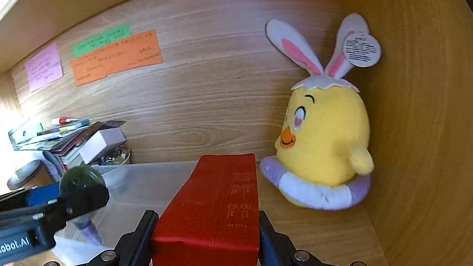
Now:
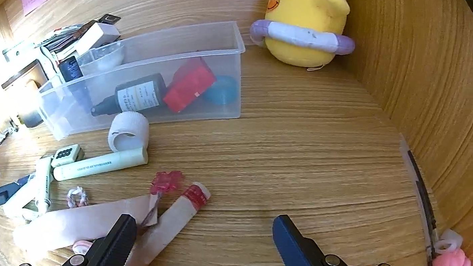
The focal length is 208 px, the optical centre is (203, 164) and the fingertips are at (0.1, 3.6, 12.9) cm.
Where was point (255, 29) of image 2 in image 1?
[265, 174]
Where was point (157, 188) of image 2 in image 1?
out of view
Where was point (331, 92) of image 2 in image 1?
[334, 243]
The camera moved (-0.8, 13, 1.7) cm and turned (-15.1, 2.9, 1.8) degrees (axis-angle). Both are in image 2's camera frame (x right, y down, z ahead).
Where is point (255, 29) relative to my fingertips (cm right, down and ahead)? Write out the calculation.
In image 1: (265, 174)
Lens distortion: too large to triangulate
Estimated depth ~ 23.6 cm
Right of the camera ~ 7.2 cm
Down from the camera ~ -18.6 cm
From the fingertips = (right, down, depth) - fingertips = (7.2, -18.6, 23.6) - (0.1, 3.6, 12.9) = (7.1, -22.2, 10.7) cm
Between the fingers? no
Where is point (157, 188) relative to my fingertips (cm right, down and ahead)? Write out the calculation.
In image 1: out of view, so can't triangulate
Estimated depth ~ 15.7 cm
Right of the camera ~ -3.6 cm
Down from the camera ~ 1.9 cm
From the fingertips = (right, down, depth) - fingertips = (-3.6, 1.9, 15.7) - (0.1, 3.6, 12.9) = (-3.7, -1.7, 2.8) cm
Between the fingers? no
